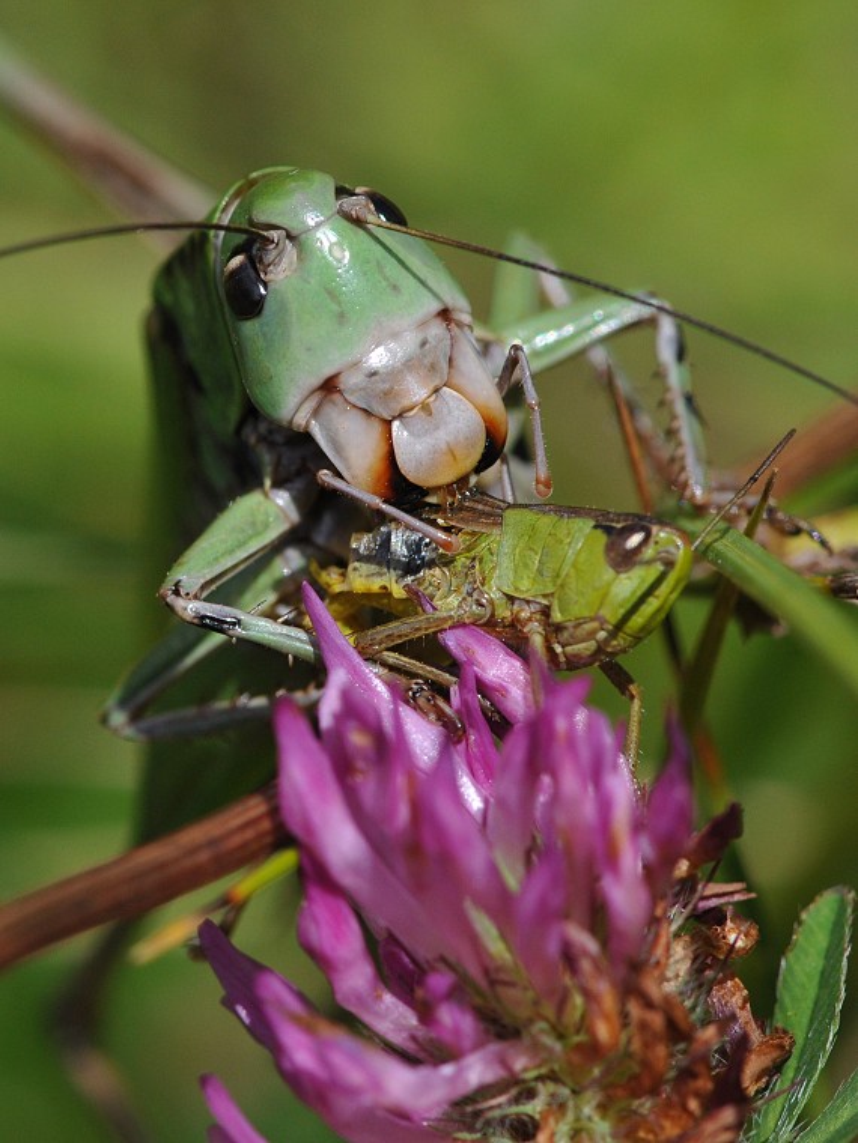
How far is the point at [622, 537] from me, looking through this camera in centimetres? 6.3 cm
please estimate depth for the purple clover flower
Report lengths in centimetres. 5.8 cm
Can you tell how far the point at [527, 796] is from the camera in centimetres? 5.8 cm
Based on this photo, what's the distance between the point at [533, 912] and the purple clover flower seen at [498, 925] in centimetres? 0.2 cm
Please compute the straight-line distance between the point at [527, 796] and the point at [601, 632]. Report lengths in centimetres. 0.8 cm
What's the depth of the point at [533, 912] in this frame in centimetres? 5.6 cm
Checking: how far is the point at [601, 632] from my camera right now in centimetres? 6.4 cm
